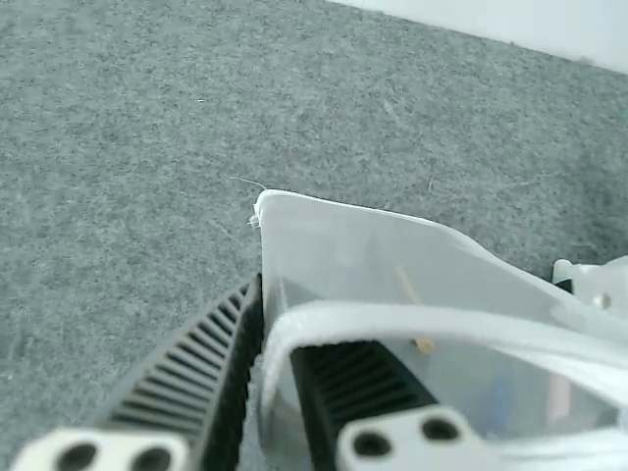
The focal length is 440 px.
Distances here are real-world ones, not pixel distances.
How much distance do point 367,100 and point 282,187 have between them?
99mm

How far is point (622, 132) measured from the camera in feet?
1.11

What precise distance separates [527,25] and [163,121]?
29.7 cm

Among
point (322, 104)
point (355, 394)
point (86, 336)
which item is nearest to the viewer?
point (355, 394)

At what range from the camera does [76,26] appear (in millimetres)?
330

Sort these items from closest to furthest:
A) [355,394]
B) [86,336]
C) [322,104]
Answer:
[355,394], [86,336], [322,104]

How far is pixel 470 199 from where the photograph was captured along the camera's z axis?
29.8 centimetres

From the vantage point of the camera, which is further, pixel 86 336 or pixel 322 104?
pixel 322 104

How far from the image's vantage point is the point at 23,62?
311mm

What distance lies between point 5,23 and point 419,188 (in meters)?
0.33

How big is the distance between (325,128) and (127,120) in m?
0.13

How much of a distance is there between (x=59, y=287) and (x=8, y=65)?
0.17 meters

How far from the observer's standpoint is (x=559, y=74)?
362 millimetres

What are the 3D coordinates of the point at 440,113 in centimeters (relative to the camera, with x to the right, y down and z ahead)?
(9.3, -9.4, 32.8)

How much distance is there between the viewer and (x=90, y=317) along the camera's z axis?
24.4 cm

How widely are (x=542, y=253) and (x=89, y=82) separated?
32.5cm

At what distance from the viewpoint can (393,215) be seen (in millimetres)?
286

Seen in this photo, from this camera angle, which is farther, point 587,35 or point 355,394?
point 587,35

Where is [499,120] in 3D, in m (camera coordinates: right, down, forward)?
(0.138, -0.089, 0.331)

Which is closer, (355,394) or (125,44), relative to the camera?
(355,394)

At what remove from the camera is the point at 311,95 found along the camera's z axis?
32.4 centimetres

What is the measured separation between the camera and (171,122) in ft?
0.99

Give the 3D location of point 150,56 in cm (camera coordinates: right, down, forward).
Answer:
(-12.0, -13.4, 32.4)
